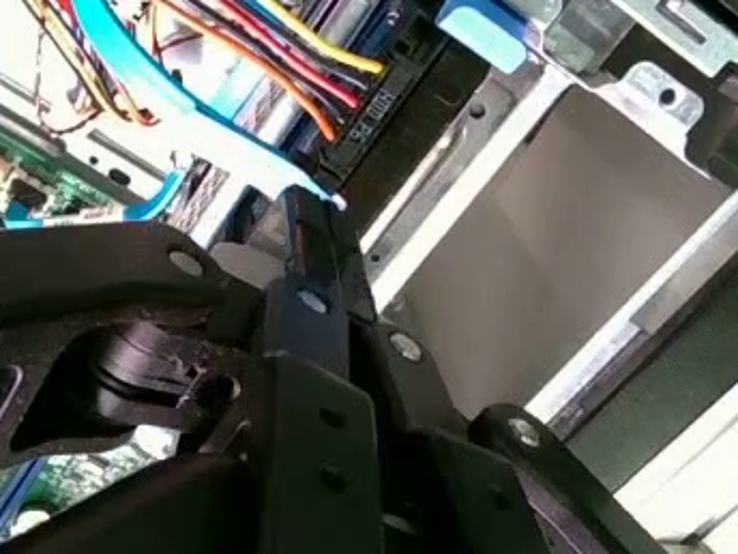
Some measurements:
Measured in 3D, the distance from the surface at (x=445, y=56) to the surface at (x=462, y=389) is 0.126 metres.
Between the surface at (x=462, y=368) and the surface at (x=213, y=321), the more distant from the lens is the surface at (x=462, y=368).
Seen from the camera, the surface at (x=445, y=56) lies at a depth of 0.164 metres.
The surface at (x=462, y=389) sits 0.264 metres from the camera.
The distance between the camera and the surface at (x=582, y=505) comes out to 0.114 metres.
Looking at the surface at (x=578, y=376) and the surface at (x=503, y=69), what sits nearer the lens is the surface at (x=503, y=69).
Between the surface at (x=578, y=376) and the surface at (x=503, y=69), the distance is 0.066 metres.
